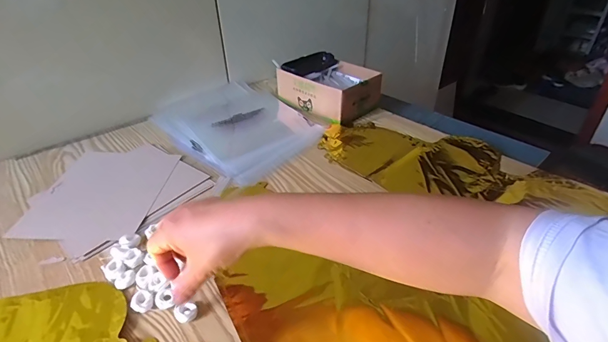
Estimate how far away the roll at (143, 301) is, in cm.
35.3
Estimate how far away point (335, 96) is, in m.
0.68
